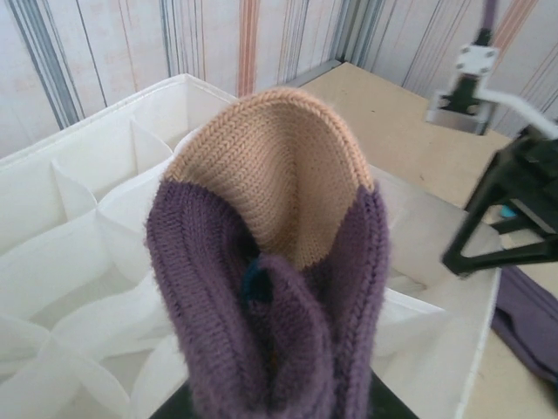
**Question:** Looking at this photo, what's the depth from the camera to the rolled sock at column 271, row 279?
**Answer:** ~2.9 in

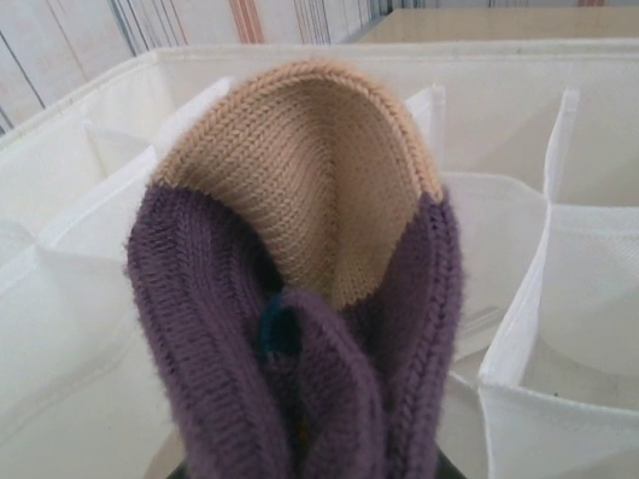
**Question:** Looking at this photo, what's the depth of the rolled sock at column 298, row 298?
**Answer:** ~3.0 in

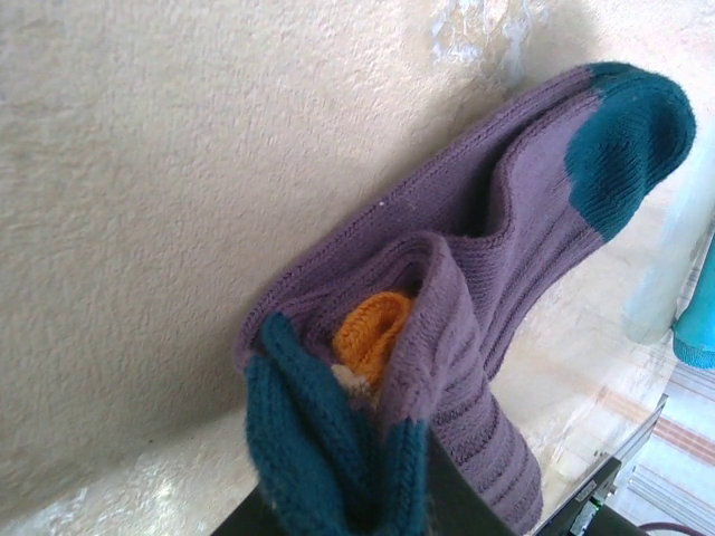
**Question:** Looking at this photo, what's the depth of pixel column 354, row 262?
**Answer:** ~3.9 in

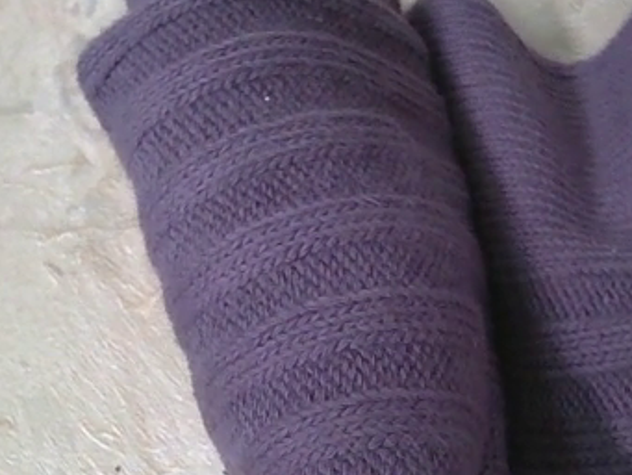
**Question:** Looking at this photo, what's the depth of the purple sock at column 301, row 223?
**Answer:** ~3.4 in

